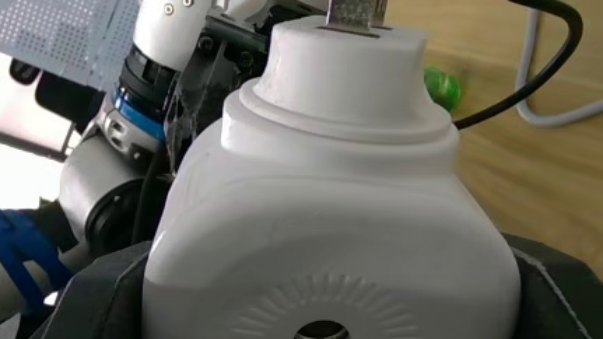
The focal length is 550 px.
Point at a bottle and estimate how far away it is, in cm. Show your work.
Position in the image: (330, 290)
Edges: (156, 235), (517, 273)
Apparent span = √((517 − 156)² + (273 − 235)²) = 363 px
Actual span ≈ 5.2 cm
Depth = focal length × actual span / apparent span = 550 × 5.2 / 363 = 7.9 cm
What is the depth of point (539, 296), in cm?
7.8
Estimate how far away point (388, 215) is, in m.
0.073
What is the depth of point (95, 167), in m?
0.324
